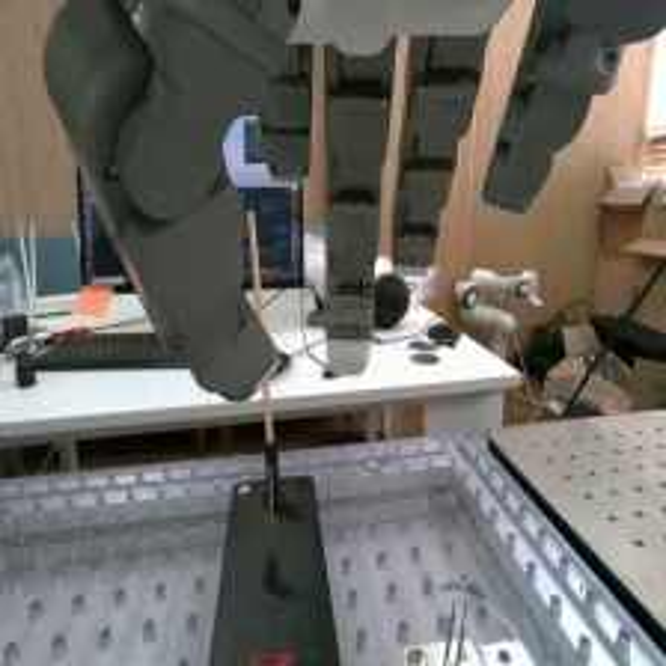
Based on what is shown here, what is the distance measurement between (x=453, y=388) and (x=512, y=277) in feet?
6.879

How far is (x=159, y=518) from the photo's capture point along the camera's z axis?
316 millimetres

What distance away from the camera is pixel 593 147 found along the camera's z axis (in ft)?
9.284

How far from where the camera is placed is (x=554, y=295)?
2.920 m

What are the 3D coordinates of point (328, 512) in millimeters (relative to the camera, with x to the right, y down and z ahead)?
(-7, 107, 319)

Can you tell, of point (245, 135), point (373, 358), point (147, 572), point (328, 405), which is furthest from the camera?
point (245, 135)

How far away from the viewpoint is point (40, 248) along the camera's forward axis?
7.331 feet

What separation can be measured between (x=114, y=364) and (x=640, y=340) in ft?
7.802

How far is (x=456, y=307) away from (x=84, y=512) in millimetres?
2589

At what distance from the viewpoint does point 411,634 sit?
230 millimetres

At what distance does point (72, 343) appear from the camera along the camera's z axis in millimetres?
877

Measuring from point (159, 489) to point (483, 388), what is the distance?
570 mm

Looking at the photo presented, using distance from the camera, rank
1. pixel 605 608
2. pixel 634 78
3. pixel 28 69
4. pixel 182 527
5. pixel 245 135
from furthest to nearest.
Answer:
pixel 634 78 → pixel 28 69 → pixel 245 135 → pixel 182 527 → pixel 605 608

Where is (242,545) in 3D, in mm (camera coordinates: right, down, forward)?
(-66, 111, 281)

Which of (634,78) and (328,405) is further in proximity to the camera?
(634,78)

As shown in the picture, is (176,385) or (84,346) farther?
(84,346)

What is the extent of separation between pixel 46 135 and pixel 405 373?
8.259ft

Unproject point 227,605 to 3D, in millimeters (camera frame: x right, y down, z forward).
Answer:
(-65, 122, 239)

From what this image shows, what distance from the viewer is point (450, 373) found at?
760mm

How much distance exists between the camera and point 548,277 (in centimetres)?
289.3

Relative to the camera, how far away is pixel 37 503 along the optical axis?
0.333 meters

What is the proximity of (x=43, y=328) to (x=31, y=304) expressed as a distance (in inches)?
7.75

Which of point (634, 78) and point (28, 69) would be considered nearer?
point (28, 69)
